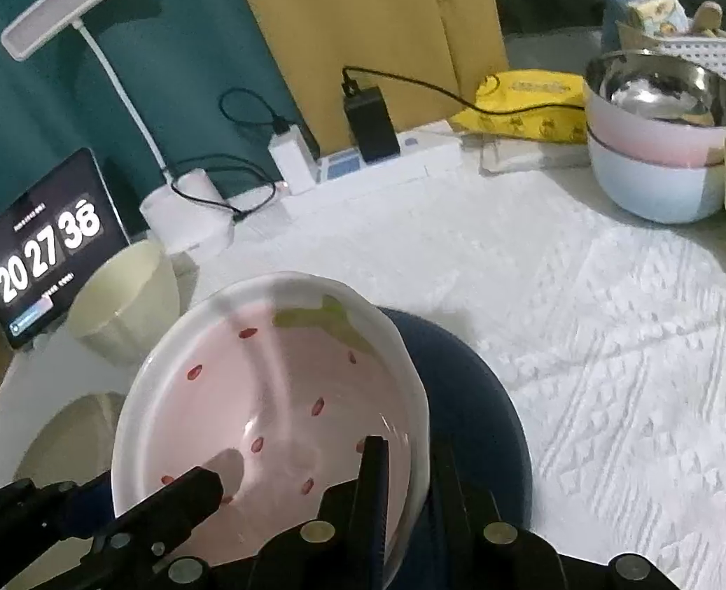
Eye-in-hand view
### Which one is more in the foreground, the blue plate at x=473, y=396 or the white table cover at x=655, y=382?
The blue plate.

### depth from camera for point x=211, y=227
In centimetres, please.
Approx. 46.2 cm.

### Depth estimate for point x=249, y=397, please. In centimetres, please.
Approx. 17.2 cm.

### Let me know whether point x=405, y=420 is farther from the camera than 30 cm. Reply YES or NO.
NO.

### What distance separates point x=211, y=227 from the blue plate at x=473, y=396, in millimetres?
Approx. 400 mm.

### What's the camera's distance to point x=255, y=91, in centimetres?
Approx. 44.1 cm.

